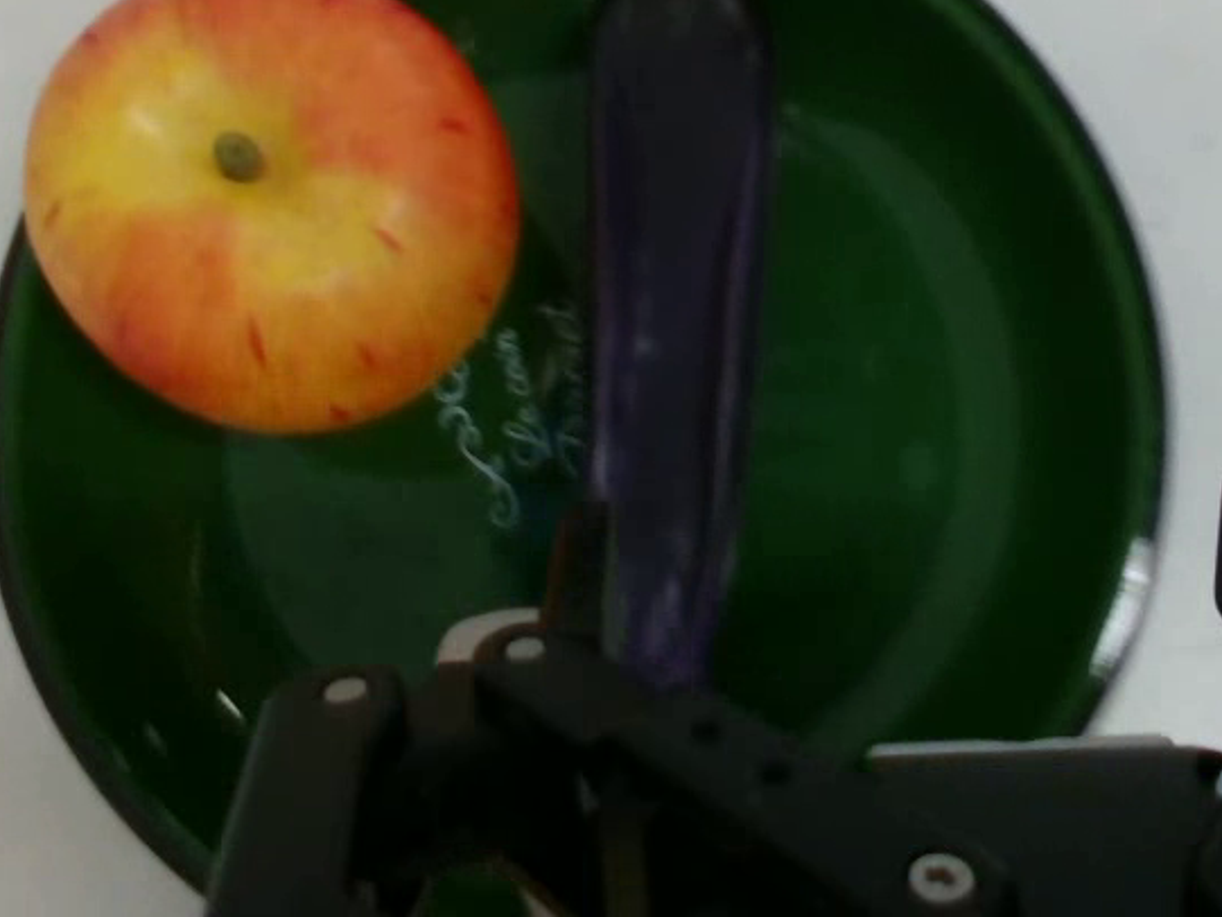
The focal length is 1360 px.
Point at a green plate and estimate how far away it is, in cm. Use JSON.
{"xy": [983, 400], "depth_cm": 27.4}
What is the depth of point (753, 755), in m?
0.110
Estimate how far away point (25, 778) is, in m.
0.276
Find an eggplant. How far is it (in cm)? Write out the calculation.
Position in the image: (676, 285)
Endpoints: (592, 326), (757, 326)
Apparent size = 757 - 592 = 165 px
Actual size: about 3.1 cm
Depth = focal length * actual size / apparent size = 1360 * 3.1 / 165 = 25.6 cm
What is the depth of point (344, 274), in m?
0.223
